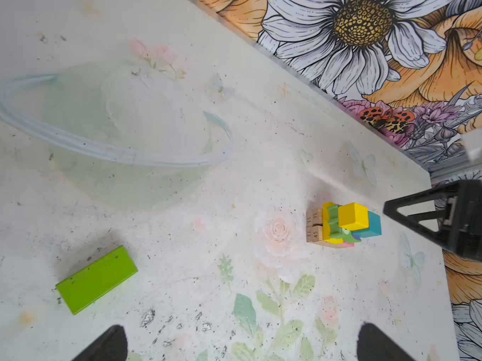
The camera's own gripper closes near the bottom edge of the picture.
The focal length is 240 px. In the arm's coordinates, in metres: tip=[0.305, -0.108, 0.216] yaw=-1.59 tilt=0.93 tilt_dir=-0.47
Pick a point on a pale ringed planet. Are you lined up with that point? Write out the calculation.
Pale ringed planet: pixel (118, 136)
Going straight down, the gripper lands at: (146, 311)
Offset right in the image ≈ -0.057 m
Offset up in the image ≈ 0.187 m
Image right, in the arm's axes = (cos(yaw), sin(yaw)) = (cos(-1.59), sin(-1.59)) = (-0.019, -1.000)
Image up, in the arm's axes = (-sin(yaw), cos(yaw)) = (1.000, -0.019)
Move = offset right · image right + offset up · image up = -0.057 · (-0.019, -1.000) + 0.187 · (1.000, -0.019) = (0.188, 0.053) m
Target = tip + move = (0.305, -0.108) + (0.188, 0.053) = (0.493, -0.055) m
Distance to move = √(0.188² + 0.053²) = 0.195 m
Lined up (within 0.02 m)? 0.195 ≥ 0.02, so no
